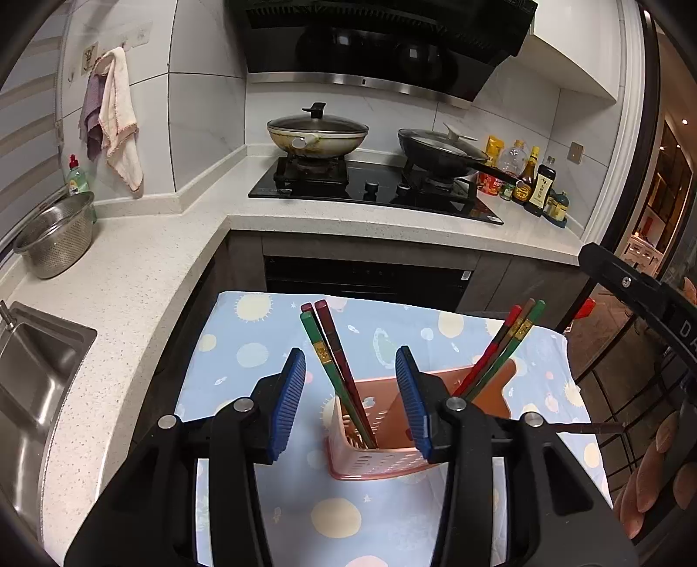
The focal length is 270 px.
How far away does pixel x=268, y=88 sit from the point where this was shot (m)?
The range from the camera to pixel x=268, y=88 is 0.834 m.
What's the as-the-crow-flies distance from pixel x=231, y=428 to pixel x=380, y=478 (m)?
Taking depth into account, pixel x=231, y=428 and pixel x=380, y=478 are 0.273 m apart.
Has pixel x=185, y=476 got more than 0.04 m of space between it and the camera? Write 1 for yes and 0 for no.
1
